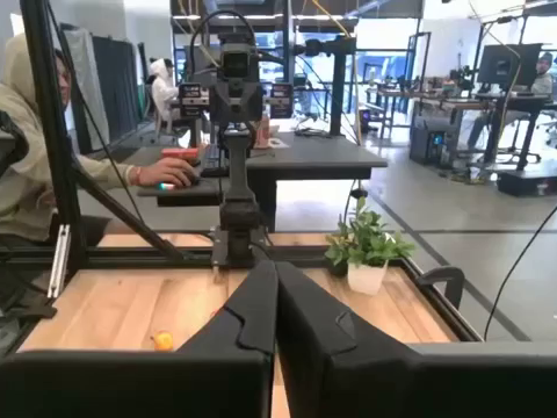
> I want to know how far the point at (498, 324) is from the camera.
~199.0 cm
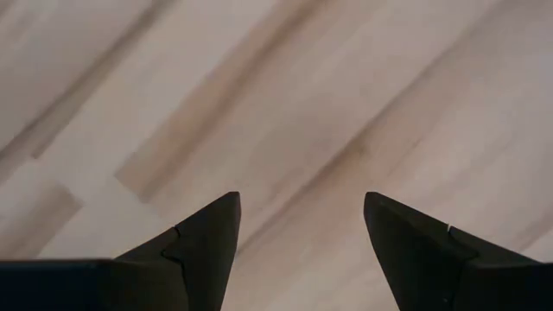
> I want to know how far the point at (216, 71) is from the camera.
~16.9 cm
